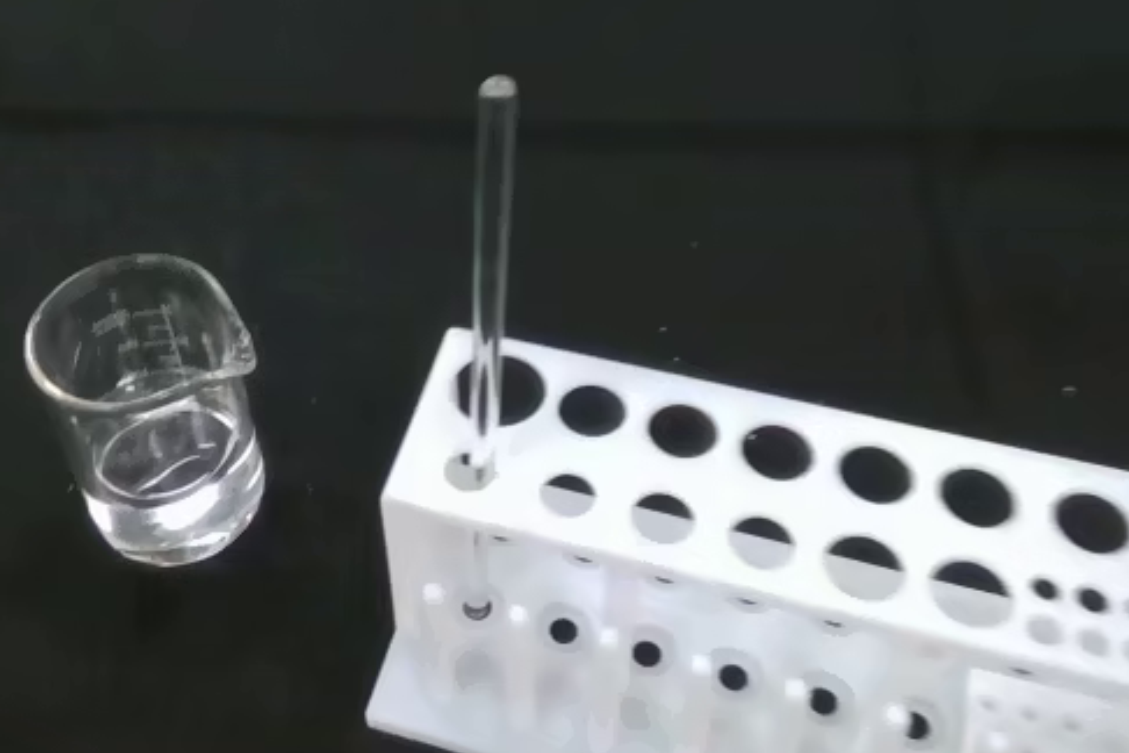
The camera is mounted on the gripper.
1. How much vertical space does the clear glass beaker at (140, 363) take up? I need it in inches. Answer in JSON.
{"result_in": 3.8}
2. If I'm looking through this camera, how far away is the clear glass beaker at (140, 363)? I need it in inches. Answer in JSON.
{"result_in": 20.6}
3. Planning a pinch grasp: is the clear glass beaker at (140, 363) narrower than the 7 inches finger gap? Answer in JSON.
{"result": true}
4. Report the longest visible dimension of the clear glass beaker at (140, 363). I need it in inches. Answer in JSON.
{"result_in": 4.5}
